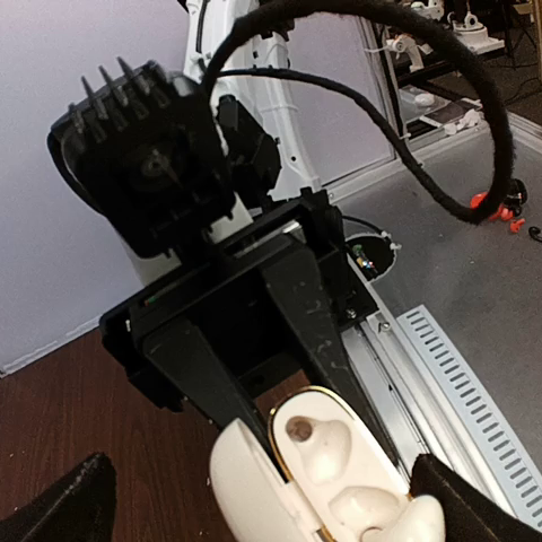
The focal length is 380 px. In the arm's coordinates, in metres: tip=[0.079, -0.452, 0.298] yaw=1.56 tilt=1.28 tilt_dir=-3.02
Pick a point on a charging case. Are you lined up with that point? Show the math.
Charging case: at (340, 491)
Where the gripper would land if lowered vertically: (262, 479)
Error right in the picture ≈ 0.021 m
Error up in the picture ≈ -0.007 m
Picture right, in the arm's axes = (cos(yaw), sin(yaw)) = (cos(1.56), sin(1.56)) = (0.011, 1.000)
Picture up, in the arm's axes = (-sin(yaw), cos(yaw)) = (-1.000, 0.011)
Move = error right * picture right + error up * picture up = 0.021 * (0.011, 1.000) + (-0.007) * (-1.000, 0.011) = (0.007, 0.021) m
Goal = tip + move = (0.079, -0.452) + (0.007, 0.021) = (0.086, -0.431) m
Distance to move = sqrt(0.007^2 + 0.021^2) = 0.022 m
Lined up (within 0.02 m)? 0.022 >= 0.02, so no
